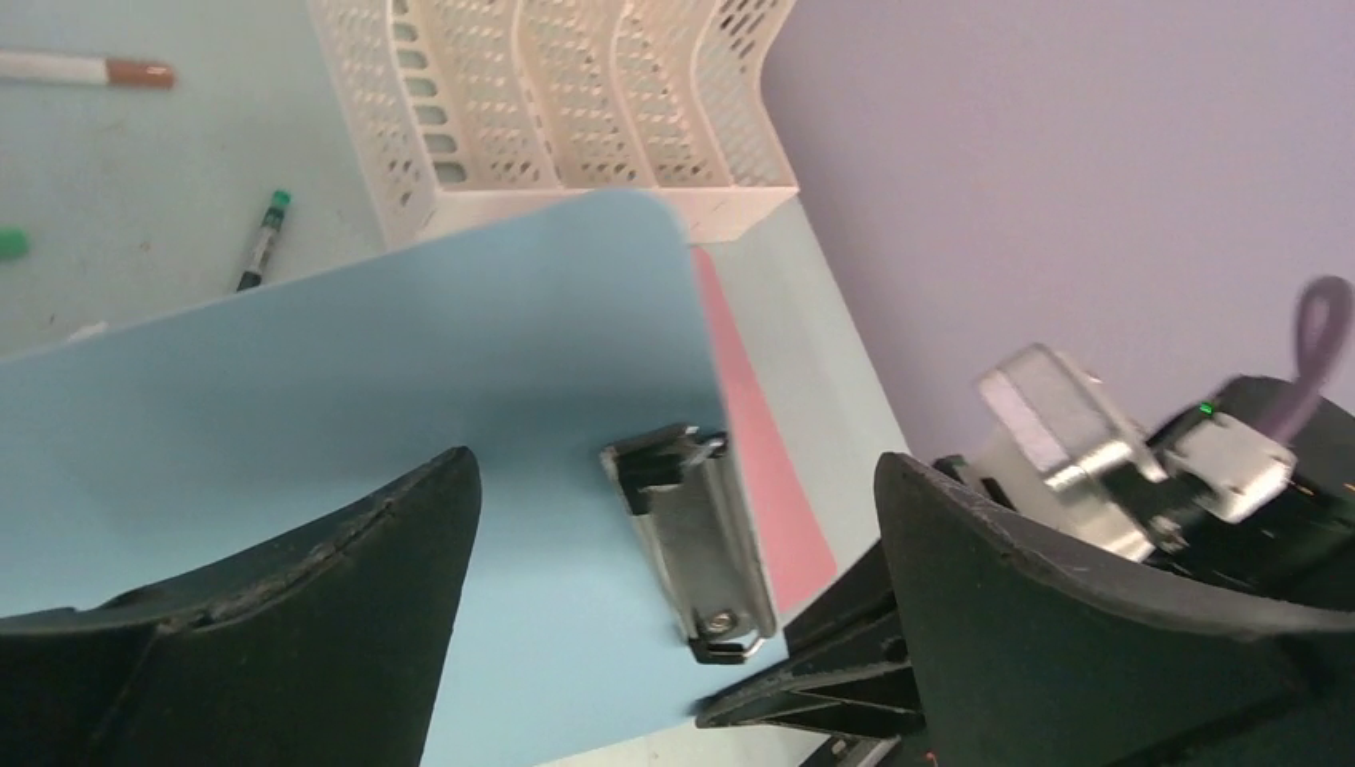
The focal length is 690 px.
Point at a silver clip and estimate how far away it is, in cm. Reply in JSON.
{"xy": [670, 467], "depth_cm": 15.7}
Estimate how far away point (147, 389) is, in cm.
12.8
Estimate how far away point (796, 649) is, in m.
0.245
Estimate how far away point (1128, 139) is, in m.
0.557
